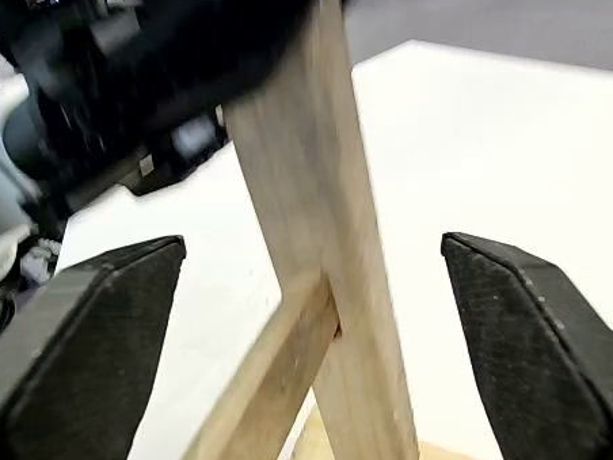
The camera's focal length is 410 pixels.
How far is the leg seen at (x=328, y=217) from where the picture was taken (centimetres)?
13.6 cm
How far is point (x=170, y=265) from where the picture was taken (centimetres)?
9.2 cm
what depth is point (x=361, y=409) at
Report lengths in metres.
0.185 m
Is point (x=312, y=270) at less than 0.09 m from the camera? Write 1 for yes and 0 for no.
0
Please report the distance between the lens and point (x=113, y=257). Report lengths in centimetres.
7.7 cm
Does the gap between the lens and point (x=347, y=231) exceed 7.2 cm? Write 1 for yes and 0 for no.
1
